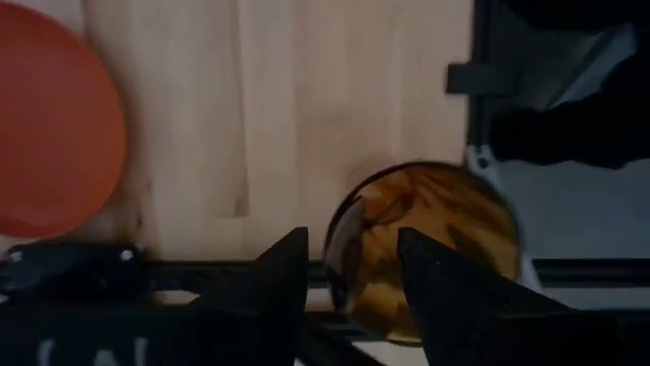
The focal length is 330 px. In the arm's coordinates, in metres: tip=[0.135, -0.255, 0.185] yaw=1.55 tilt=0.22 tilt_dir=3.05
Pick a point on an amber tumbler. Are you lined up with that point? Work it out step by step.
Amber tumbler: pixel (465, 216)
Spot straight below the gripper: (336, 178)
Gap right in the picture ≈ 0.104 m
Gap up in the picture ≈ -0.027 m
Picture right, in the arm's axes = (cos(yaw), sin(yaw)) = (cos(1.55), sin(1.55)) = (0.021, 1.000)
Picture up, in the arm's axes = (-sin(yaw), cos(yaw)) = (-1.000, 0.021)
Move = gap right × picture right + gap up × picture up = 0.104 × (0.021, 1.000) + (-0.027) × (-1.000, 0.021) = (0.029, 0.103) m
Target = tip + move = (0.135, -0.255) + (0.029, 0.103) = (0.164, -0.152) m
Distance to move = √(0.029² + 0.103²) = 0.107 m
Lined up (within 0.02 m)? 0.107 ≥ 0.02, so no
